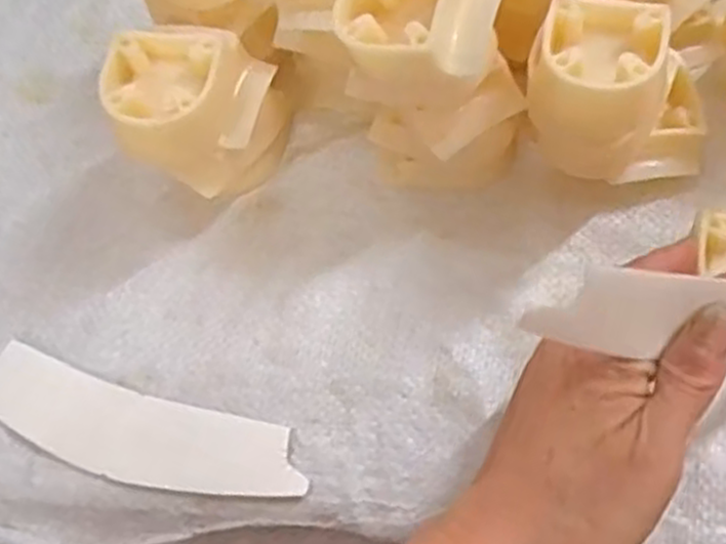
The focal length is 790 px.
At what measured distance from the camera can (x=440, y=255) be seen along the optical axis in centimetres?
35.2

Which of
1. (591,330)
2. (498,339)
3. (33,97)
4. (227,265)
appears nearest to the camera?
(591,330)

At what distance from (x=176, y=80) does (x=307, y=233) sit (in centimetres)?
8.8

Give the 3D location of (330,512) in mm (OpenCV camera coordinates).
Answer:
(-11, 93, 316)

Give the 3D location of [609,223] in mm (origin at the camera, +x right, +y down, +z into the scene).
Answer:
(112, -22, 346)

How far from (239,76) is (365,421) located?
0.156 m

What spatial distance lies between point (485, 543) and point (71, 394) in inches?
7.57

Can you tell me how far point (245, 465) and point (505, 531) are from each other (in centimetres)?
12.2

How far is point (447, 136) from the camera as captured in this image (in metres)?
0.324

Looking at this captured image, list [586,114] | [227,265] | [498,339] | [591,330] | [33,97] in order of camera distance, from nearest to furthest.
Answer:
[591,330] < [586,114] < [498,339] < [227,265] < [33,97]

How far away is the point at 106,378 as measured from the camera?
353 mm

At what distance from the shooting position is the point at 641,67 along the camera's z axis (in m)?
0.266

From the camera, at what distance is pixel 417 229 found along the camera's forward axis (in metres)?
0.361

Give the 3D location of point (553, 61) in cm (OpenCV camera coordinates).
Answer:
(6.8, -7.5, 27.4)

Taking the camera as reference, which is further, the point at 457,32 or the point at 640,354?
the point at 457,32

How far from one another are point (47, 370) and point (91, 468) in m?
0.049

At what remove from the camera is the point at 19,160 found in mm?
411

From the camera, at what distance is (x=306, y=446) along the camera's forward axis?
12.89 inches

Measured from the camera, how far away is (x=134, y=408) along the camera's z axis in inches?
13.66

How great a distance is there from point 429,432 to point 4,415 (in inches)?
6.91

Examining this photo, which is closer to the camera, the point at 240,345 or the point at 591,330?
the point at 591,330

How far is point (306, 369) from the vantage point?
341 millimetres
